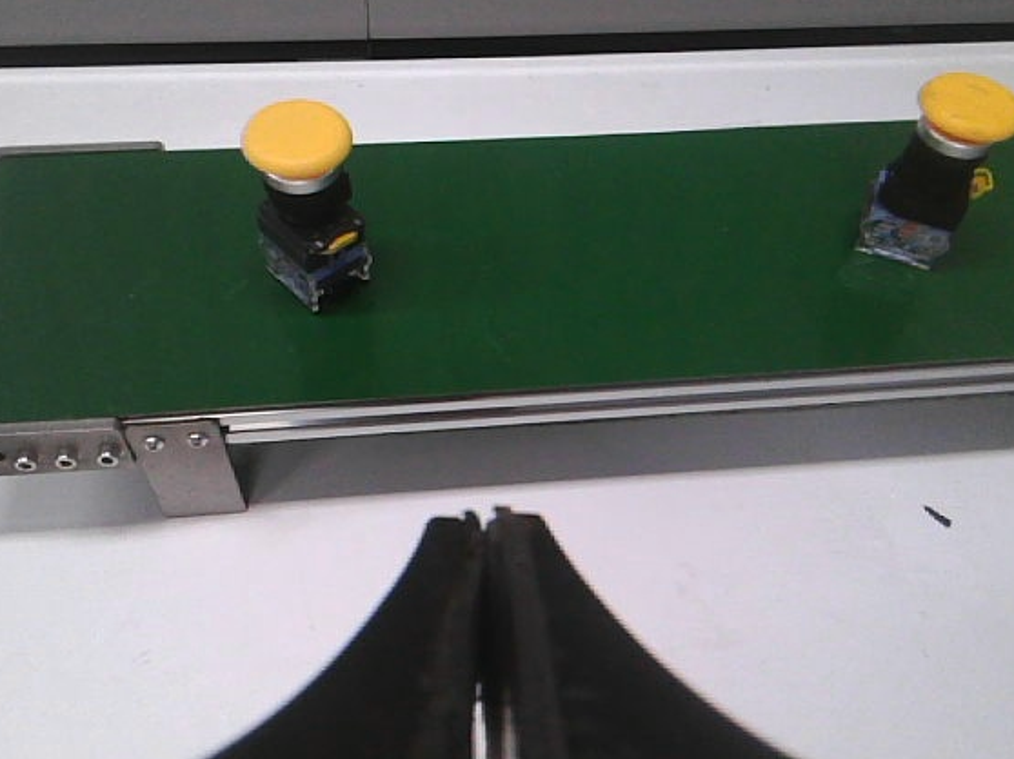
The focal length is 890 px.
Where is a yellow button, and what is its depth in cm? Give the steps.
Position in the image: (297, 138)
Endpoints: (242, 139), (351, 139)
Span in pixels = 351 - 242 = 109 px
Actual span ≈ 3.7 cm
Depth = focal length × actual span / span in pixels = 890 × 3.7 / 109 = 30.2 cm
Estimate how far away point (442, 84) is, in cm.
56.6
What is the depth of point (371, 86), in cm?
56.1
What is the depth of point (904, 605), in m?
0.368
